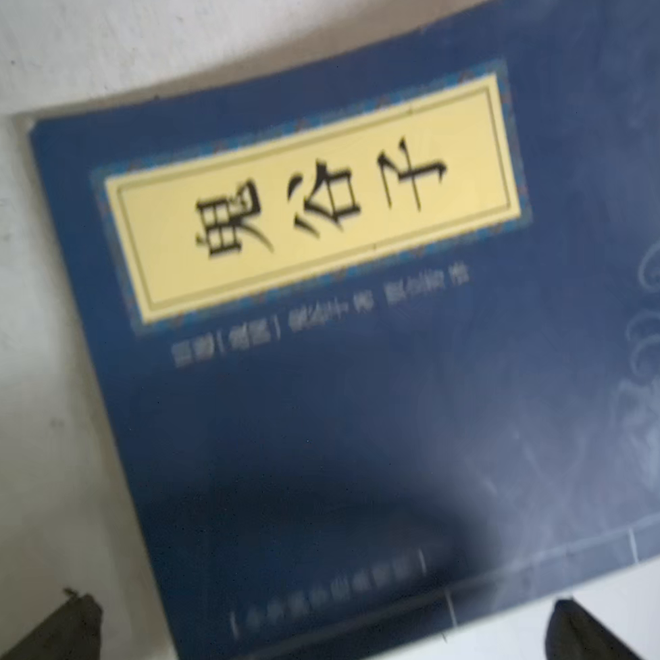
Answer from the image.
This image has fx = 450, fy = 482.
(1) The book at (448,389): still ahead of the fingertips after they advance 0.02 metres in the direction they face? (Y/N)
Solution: Y.
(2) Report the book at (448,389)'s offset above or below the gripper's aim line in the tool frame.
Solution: Up 0.035 metres.
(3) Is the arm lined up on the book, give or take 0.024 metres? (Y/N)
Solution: N.
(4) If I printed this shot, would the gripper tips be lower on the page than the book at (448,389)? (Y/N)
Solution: Y.
